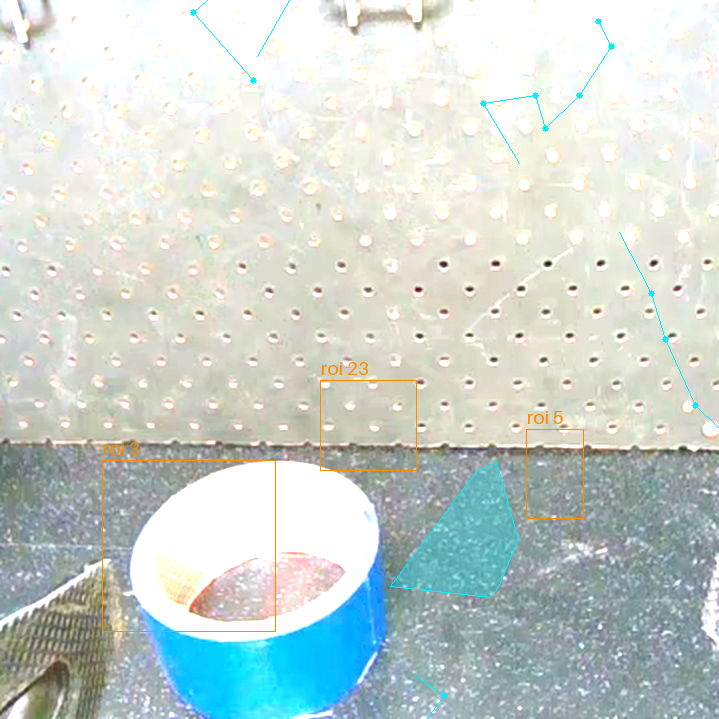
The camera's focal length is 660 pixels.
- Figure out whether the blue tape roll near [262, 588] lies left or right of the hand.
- left
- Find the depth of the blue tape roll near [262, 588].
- approximately 288 mm
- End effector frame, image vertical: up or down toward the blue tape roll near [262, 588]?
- down
